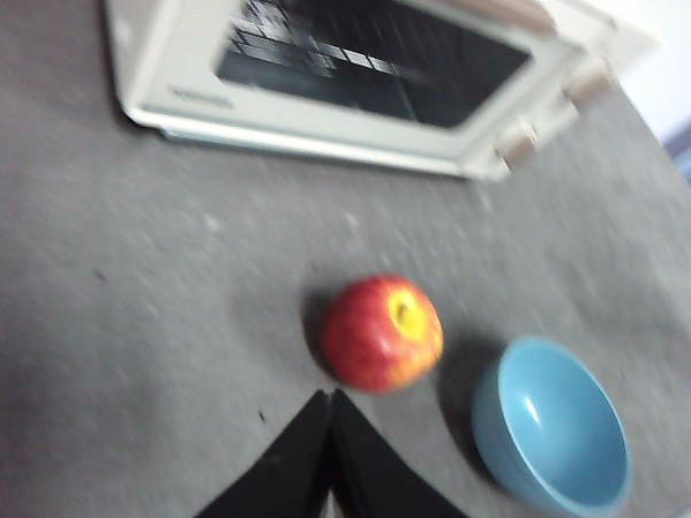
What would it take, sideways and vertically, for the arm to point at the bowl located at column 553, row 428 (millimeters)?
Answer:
right by 174, then down by 186
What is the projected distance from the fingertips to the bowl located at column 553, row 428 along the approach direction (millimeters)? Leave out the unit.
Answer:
242
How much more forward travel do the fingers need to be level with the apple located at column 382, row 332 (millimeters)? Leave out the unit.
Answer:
175
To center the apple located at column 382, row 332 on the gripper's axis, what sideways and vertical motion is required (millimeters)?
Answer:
right by 30, then down by 69
